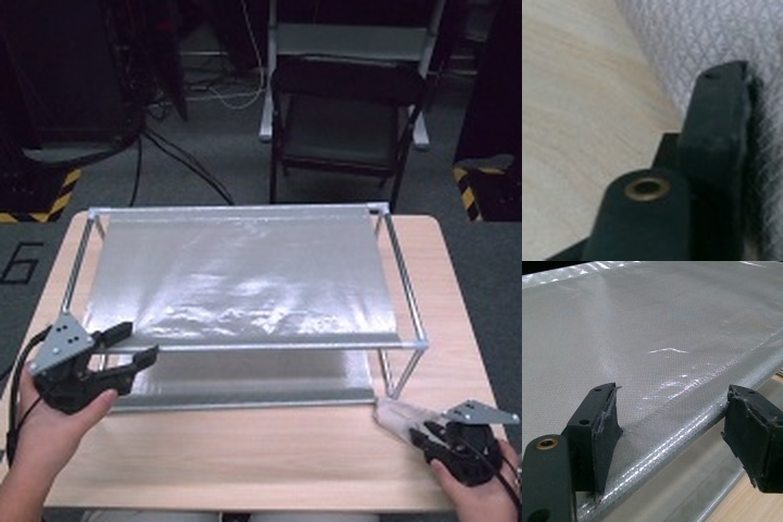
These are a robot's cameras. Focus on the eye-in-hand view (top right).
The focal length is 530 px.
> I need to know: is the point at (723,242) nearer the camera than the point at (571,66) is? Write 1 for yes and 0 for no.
1
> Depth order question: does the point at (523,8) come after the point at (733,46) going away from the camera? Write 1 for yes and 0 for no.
1
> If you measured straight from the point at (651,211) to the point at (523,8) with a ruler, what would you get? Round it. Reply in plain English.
roughly 10 cm
